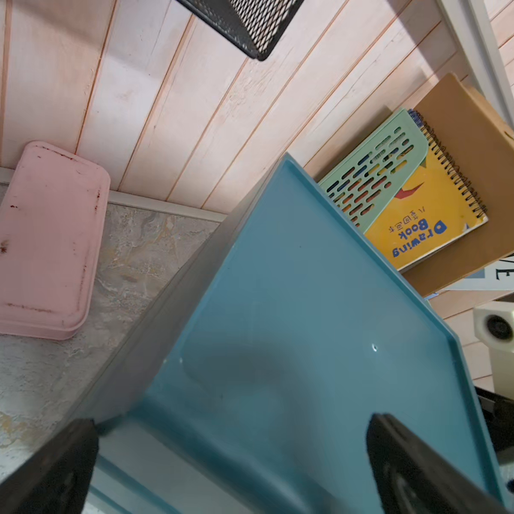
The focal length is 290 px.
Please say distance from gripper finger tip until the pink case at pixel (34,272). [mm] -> 240 mm.
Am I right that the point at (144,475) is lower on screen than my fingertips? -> Yes.
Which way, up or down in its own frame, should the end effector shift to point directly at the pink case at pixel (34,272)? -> Down.
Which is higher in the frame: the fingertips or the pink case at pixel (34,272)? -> The pink case at pixel (34,272).
